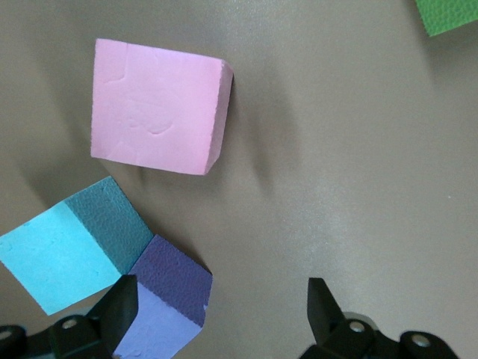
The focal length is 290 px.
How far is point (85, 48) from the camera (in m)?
0.196
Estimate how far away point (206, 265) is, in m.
0.240
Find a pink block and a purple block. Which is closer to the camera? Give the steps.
Pink block: at (157, 115), depth ≈ 14.9 cm
Purple block: at (168, 307), depth ≈ 18.2 cm
Comparison: 14.9 < 18.2
Answer: pink block
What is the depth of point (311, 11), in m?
0.184
